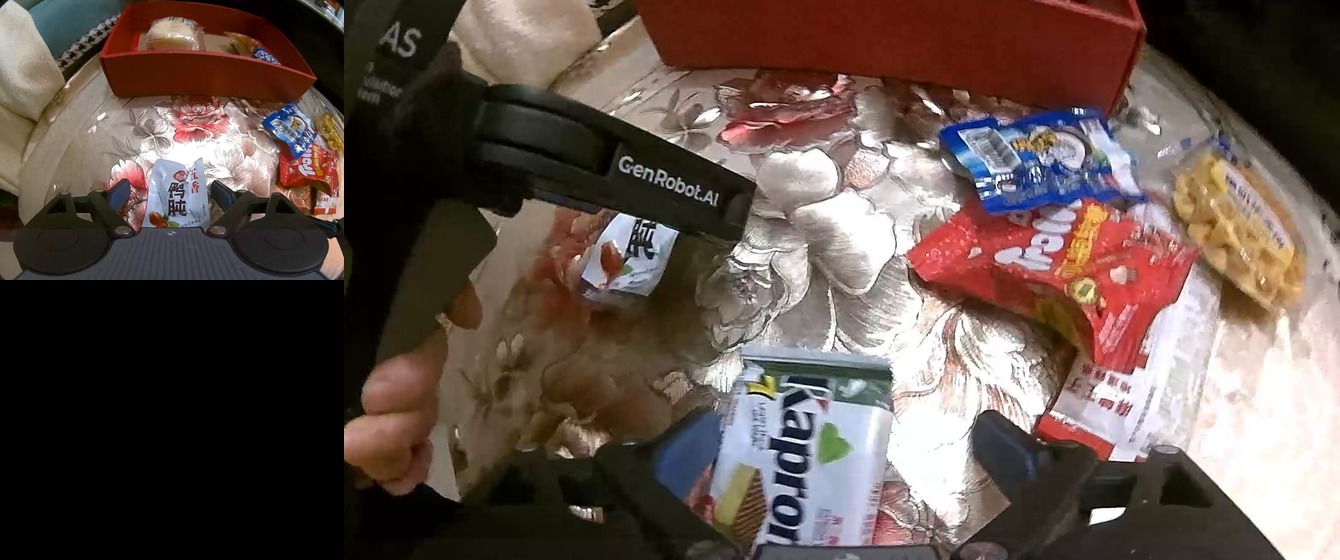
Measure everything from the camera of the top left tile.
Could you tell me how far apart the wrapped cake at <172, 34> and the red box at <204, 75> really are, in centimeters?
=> 6.6
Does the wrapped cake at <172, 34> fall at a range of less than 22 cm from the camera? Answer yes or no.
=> yes
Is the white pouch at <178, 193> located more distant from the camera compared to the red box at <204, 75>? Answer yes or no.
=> no
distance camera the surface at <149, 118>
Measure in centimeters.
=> 18.7
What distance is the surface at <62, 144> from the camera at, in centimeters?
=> 18.0
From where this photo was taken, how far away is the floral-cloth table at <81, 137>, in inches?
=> 7.1
